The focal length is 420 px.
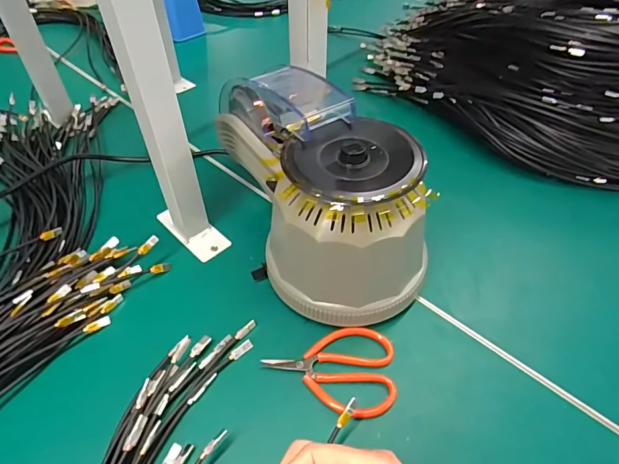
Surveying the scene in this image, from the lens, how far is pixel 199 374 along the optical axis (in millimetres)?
369

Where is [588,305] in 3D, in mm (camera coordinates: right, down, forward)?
(284, 75, 431)

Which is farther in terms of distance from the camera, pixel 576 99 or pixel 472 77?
pixel 472 77

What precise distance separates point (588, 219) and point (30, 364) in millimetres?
599

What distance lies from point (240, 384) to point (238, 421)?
30 mm

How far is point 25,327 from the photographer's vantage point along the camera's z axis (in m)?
0.373

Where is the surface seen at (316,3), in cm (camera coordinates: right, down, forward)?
(0.7, -22.9, 42.6)

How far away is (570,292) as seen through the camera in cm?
44.0

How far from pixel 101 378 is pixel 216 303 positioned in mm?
122

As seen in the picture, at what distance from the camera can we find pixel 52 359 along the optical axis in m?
0.382

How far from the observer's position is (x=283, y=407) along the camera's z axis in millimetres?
353

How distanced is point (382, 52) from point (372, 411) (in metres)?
0.660

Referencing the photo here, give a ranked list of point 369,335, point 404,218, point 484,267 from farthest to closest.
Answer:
point 484,267 → point 369,335 → point 404,218

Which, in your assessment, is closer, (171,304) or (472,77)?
(171,304)

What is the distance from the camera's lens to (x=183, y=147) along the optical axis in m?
0.400

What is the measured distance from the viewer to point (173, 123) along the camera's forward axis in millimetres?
379

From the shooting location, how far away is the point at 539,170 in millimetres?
542

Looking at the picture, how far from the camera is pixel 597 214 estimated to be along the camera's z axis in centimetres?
50.0

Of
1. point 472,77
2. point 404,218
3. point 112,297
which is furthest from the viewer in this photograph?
point 472,77

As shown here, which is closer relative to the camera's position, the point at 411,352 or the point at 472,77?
the point at 411,352

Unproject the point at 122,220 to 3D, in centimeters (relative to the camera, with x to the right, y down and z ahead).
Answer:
(-22.8, -1.4, 51.7)

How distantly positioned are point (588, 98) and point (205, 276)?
51.2cm

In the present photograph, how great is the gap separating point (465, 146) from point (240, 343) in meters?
0.408
